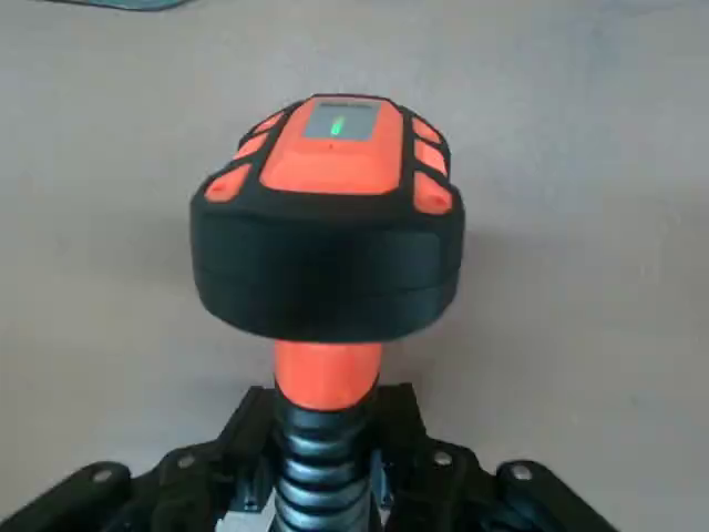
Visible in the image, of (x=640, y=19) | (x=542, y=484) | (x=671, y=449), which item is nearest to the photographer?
(x=542, y=484)

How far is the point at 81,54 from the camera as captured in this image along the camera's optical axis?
16.8 centimetres

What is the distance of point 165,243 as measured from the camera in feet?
0.594

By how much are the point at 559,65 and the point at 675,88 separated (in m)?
0.046

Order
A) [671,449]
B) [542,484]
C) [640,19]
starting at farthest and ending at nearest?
[671,449] > [640,19] > [542,484]

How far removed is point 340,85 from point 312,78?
0.011 meters

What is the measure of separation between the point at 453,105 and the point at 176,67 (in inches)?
4.36

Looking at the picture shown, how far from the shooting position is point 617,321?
18.4 centimetres

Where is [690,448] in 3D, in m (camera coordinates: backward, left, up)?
(-0.194, -0.152, -0.081)

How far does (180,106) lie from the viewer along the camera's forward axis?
17.1cm

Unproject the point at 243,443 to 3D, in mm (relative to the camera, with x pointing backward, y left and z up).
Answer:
(-109, 29, -44)

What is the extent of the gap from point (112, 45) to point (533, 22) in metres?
0.165

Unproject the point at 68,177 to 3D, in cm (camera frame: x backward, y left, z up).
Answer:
(-17.7, 12.1, 3.9)

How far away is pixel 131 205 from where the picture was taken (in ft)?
0.586

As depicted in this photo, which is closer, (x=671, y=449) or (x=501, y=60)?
(x=501, y=60)

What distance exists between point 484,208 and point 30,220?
0.628 ft

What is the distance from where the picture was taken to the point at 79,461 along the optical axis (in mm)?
200

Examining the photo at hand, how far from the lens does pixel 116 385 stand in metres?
0.193

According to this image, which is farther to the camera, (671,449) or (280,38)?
(671,449)

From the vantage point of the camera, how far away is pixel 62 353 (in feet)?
0.626

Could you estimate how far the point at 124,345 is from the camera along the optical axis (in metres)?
0.190

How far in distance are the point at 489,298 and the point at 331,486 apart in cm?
10.6
